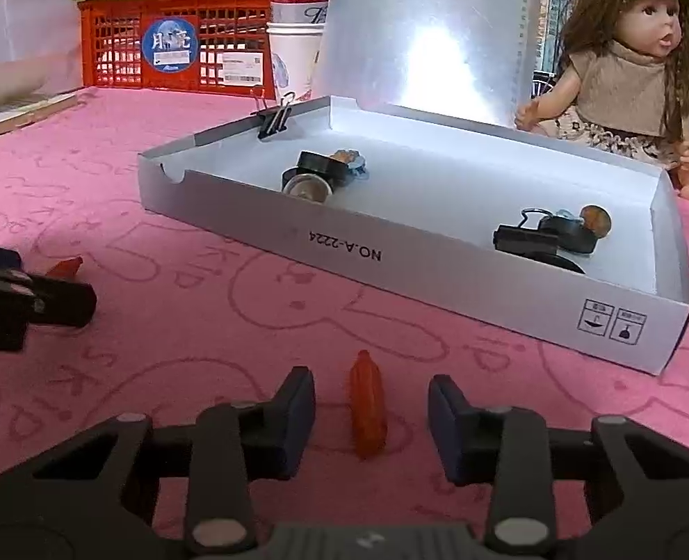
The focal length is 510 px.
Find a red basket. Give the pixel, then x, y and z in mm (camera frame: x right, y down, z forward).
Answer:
[177, 38], at (-232, -325, 628)

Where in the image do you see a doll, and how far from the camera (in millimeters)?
[629,80], 405 millimeters

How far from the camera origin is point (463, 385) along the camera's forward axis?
18.6 cm

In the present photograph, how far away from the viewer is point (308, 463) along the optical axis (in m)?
0.154

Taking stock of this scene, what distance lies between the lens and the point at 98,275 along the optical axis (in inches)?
9.47

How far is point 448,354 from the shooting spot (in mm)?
201

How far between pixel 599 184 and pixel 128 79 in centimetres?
65.5

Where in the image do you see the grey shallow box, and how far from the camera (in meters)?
(414, 261), 0.222 meters

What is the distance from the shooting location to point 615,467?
2.69 inches

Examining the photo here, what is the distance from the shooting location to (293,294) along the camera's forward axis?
23.4 cm

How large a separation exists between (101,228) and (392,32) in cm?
37.0

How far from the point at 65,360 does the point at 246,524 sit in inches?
6.31

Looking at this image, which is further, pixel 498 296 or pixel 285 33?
pixel 285 33

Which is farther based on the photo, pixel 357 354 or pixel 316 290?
pixel 316 290

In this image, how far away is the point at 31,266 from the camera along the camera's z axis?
24.3 cm

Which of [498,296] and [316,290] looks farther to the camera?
[316,290]

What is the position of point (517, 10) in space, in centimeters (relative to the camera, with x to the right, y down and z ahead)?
(17.6, -27.7, 46.3)

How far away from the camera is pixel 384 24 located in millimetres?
500

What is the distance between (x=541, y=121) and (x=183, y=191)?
1.148ft

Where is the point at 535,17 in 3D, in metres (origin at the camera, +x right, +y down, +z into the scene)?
(0.194, -0.269, 0.458)
